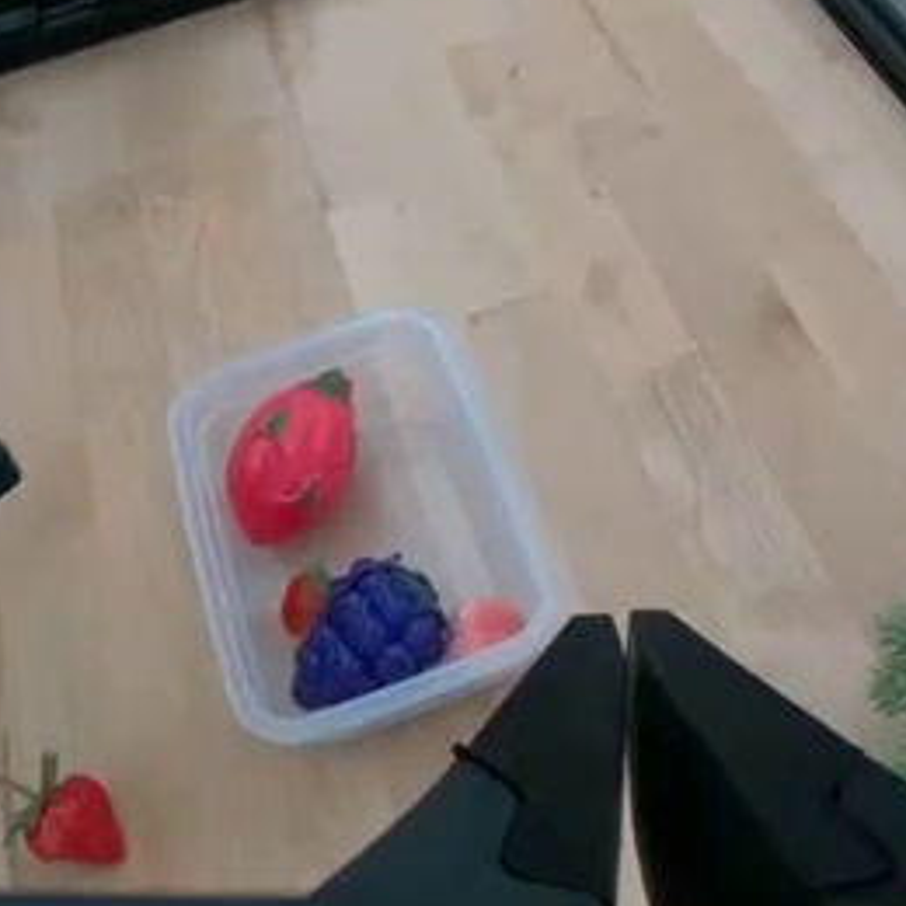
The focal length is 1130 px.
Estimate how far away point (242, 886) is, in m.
0.405
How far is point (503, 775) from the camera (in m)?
0.071
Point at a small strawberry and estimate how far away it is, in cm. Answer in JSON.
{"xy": [64, 827], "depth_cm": 39.9}
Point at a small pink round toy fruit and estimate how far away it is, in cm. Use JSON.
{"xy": [489, 618], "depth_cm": 41.9}
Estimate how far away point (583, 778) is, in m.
0.070
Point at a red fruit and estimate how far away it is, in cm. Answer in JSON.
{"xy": [287, 465], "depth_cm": 45.1}
